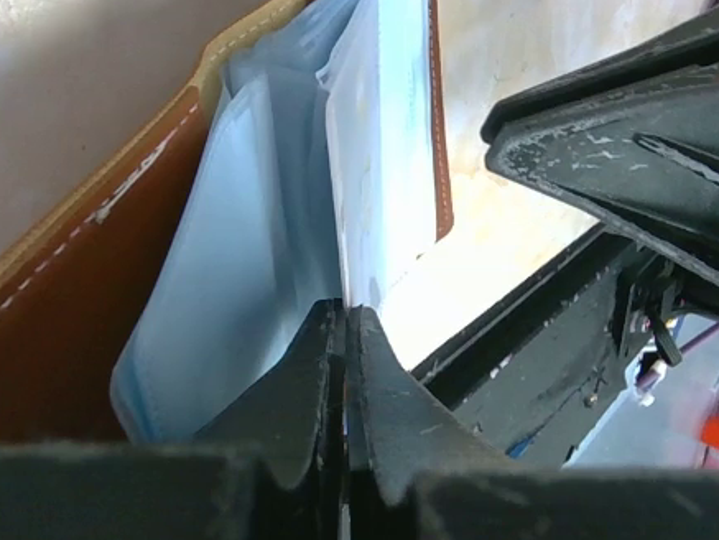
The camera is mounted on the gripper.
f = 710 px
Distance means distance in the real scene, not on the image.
Between the spot at (71, 372) and the spot at (320, 186), how far is it? No need to be exact. Reply in plain English.
Between the spot at (320, 186) and the spot at (71, 372), the distance is 6 cm.

How far does the spot at (315, 188) sit from the spot at (494, 391)? No need to be exact. Reply in plain English.
The vector from the spot at (494, 391) to the spot at (315, 188) has a length of 20 cm.

Does the camera see the spot at (315, 188) at a greater distance than the spot at (709, 269)? Answer yes or no.
no

Depth of the spot at (71, 372) from the viewer? No need to be exact. Reply in plain English.
From the look of it, the spot at (71, 372) is 13 cm from the camera.

How far is the spot at (91, 427) away from the spot at (709, 269)? No need to be exact. Reply in plain English.
The spot at (709, 269) lies at a distance from the spot at (91, 427) of about 15 cm.

